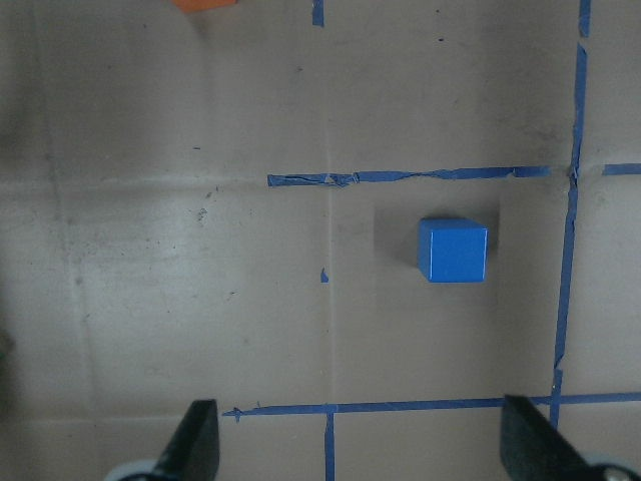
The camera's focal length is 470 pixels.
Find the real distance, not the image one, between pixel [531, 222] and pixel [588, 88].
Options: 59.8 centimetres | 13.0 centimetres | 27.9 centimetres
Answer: 13.0 centimetres
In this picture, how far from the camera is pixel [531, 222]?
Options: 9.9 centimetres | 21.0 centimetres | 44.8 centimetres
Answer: 44.8 centimetres
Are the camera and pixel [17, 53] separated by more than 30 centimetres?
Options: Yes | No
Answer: Yes
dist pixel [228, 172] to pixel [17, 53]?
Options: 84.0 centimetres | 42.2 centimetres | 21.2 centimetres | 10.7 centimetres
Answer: 21.2 centimetres
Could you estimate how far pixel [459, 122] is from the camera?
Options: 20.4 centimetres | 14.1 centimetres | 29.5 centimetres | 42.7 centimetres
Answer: 42.7 centimetres
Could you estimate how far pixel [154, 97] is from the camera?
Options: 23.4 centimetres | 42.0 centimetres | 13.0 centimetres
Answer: 42.0 centimetres
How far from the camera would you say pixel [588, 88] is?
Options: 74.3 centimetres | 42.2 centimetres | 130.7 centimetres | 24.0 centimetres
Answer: 42.2 centimetres
